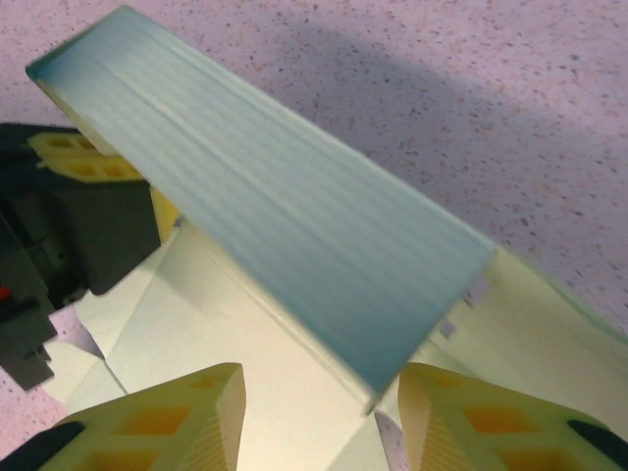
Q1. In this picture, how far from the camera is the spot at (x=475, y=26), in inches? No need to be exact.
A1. Roughly 10 in from the viewpoint.

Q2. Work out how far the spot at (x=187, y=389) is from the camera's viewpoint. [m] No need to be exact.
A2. Estimated at 0.08 m.

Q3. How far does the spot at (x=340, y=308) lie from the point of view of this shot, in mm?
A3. Looks like 80 mm.

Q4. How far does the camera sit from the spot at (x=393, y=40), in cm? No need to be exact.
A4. Roughly 25 cm from the viewpoint.

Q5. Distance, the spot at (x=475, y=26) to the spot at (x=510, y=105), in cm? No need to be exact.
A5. Roughly 6 cm.

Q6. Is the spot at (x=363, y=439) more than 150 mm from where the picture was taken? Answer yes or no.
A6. Yes.

